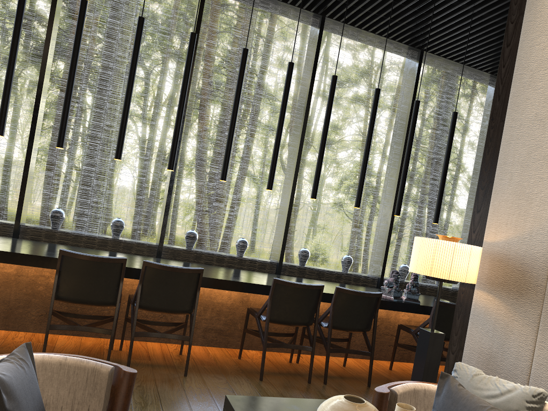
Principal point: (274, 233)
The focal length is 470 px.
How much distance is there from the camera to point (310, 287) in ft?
12.8

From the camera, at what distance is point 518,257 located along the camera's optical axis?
8.51ft

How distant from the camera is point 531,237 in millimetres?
2535

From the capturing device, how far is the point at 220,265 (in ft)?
19.0

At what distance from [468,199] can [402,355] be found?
316cm

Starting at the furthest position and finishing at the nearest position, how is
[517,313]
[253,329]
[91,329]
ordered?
1. [253,329]
2. [91,329]
3. [517,313]

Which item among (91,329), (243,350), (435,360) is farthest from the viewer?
(243,350)

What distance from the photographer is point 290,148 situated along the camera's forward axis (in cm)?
598

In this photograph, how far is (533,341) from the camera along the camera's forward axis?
242 cm

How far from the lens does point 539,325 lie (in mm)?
2415

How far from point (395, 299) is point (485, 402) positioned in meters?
2.85

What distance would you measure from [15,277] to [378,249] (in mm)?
4507

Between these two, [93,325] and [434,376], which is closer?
[434,376]

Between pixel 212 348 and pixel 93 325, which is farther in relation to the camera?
pixel 212 348

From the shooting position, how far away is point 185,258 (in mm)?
5644

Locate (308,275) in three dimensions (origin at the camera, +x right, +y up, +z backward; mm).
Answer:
(450, -552, -6182)

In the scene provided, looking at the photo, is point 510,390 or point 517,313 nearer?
point 510,390

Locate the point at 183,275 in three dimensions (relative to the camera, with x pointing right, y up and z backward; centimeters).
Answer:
(-69, -32, -359)

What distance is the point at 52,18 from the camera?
16.3 ft

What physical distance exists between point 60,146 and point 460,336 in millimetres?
3424

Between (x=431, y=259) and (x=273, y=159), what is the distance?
7.71 ft

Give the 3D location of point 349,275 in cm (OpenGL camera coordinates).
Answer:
(101, -56, -638)

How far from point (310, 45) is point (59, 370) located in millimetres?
5392
